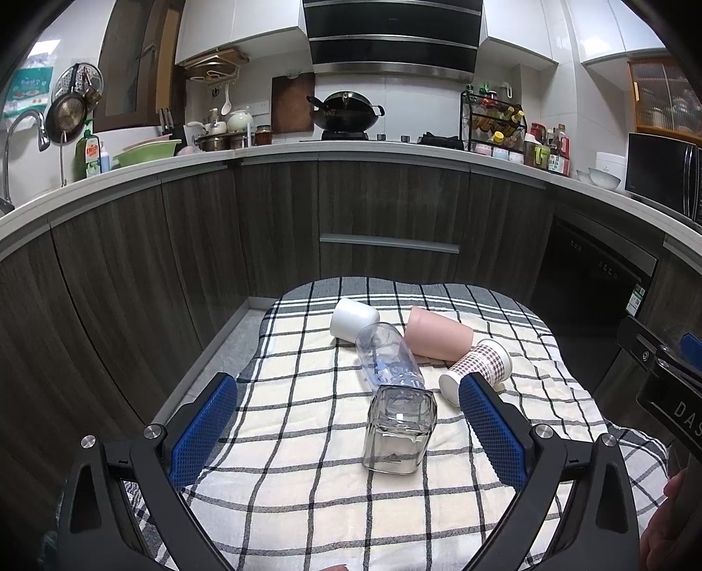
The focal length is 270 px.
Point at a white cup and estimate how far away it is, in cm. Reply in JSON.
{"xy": [353, 319], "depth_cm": 41.5}
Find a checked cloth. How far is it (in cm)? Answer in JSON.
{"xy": [306, 474], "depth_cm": 24.8}
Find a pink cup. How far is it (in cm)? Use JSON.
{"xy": [438, 336], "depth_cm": 38.5}
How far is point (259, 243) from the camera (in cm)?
118.6
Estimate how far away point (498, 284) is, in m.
1.102
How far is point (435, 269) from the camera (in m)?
1.125
